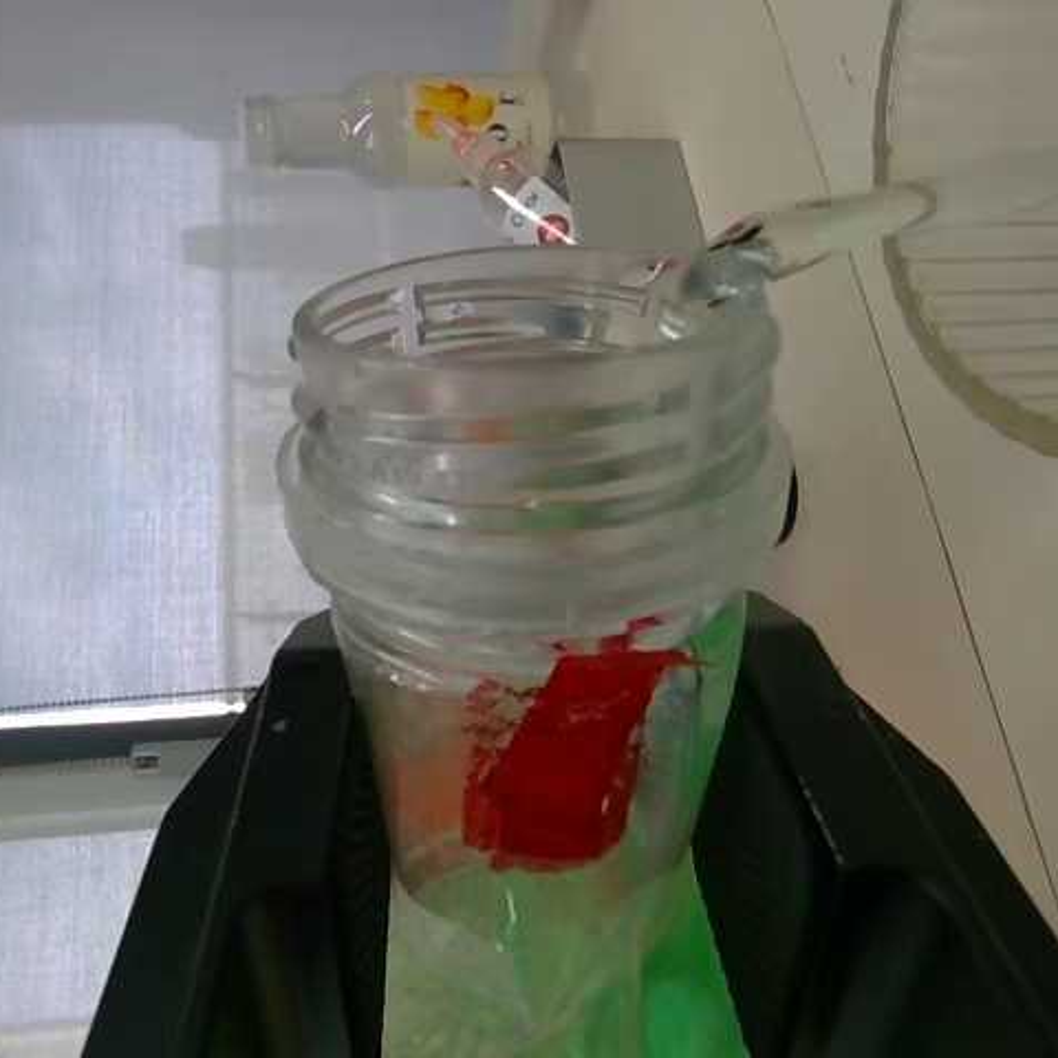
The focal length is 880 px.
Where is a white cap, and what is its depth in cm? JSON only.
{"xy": [298, 131], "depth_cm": 50.9}
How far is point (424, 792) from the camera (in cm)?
6.8
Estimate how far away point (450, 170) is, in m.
0.51
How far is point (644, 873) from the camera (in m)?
0.07
